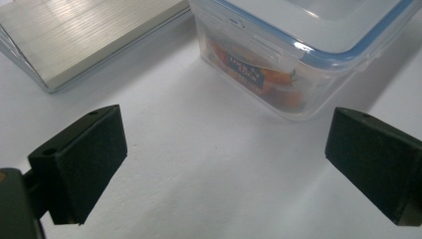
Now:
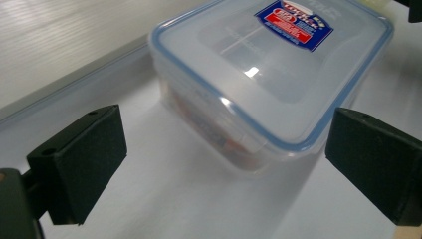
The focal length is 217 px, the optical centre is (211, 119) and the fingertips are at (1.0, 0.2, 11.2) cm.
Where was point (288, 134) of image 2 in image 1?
[331, 47]
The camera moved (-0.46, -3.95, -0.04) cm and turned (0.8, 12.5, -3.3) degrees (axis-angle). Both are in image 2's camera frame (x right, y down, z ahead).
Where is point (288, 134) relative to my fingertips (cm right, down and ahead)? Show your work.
Same point in image 1: (331, 47)
Lens distortion: small
Without the rotation = (331, 47) rotated by (-0.8, -12.5, 3.3) degrees = (278, 62)
Shift in y = 62 - 134 = -72 px
Pixels from centre = 62 - 119 = -57 px
Depth = (focal length × move down - pixels from centre × move ahead) / shift = (217 × (-3.95) - (-57) × (-0.04)) / (-72) = (-857.15 - 2.28) / (-72) = -859.43 / (-72) = 11.9 cm
Right of the camera = (x - centre x) × depth / focal length = (288 - 211) × 11.9 / 217 = 4.2 cm
Down from the camera = (y - centre y) × depth / focal length = (134 - 119) × 11.9 / 217 = 0.8 cm
Offset = (right, down, depth) - fingertips = (4.2, 0.8, 11.9) - (1.0, 0.2, 11.2) = (3.2, 0.6, 0.7) cm
Would closing now pinch that exact spot? maybe
